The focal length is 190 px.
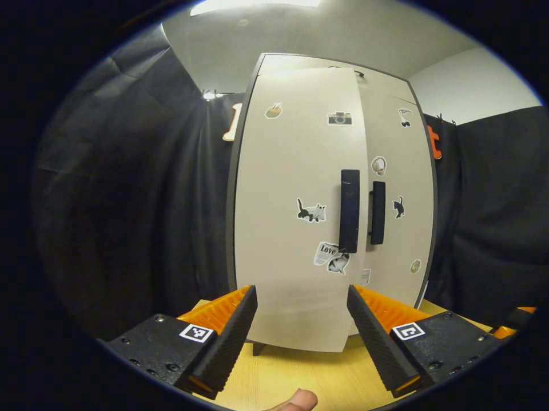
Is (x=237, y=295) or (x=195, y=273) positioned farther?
(x=195, y=273)

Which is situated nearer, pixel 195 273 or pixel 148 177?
pixel 148 177

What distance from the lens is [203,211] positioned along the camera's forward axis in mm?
927

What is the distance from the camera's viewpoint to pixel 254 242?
31.7cm

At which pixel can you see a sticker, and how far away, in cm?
(327, 251), 27.0 cm

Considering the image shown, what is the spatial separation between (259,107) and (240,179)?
0.179 metres

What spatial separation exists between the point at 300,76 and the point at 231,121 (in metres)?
0.696

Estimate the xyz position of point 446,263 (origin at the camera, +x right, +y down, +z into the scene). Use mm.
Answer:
(978, 391, 646)

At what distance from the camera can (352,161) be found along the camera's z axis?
0.266 meters

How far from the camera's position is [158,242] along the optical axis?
0.663m

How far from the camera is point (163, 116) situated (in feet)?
1.886

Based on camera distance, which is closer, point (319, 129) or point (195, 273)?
point (319, 129)

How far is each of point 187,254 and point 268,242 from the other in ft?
2.564

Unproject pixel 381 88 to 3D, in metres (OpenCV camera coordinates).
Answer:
(0.334, -0.448, 0.406)

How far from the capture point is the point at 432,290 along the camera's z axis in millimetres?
662

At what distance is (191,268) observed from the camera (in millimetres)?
910

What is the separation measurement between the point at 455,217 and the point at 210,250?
1404 mm

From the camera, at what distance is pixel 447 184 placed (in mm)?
662
